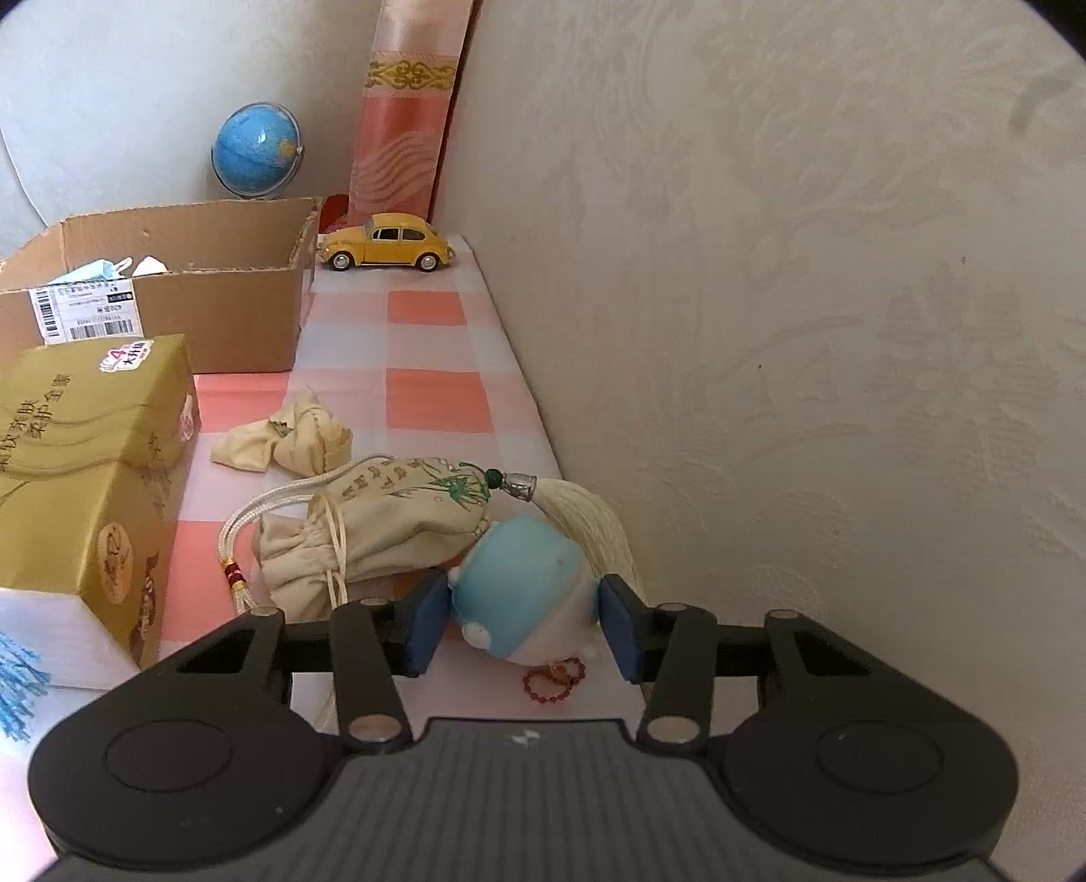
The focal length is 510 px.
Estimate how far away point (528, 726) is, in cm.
6.2
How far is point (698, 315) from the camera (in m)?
0.156
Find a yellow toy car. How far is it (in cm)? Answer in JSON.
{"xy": [390, 240], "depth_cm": 37.7}
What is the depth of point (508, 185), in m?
0.367
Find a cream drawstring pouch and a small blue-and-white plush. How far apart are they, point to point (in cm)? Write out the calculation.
Cream drawstring pouch: at (408, 515), depth ≈ 15.0 cm
Small blue-and-white plush: at (526, 604), depth ≈ 13.1 cm
Offset in the image plane ≈ 4.2 cm
Depth offset = 15.0 - 13.1 = 1.9 cm
Total distance = sqrt(offset in the image plane^2 + depth offset^2) = sqrt(4.2^2 + 1.9^2) = 4.6 cm
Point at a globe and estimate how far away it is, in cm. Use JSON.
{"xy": [258, 145], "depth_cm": 75.6}
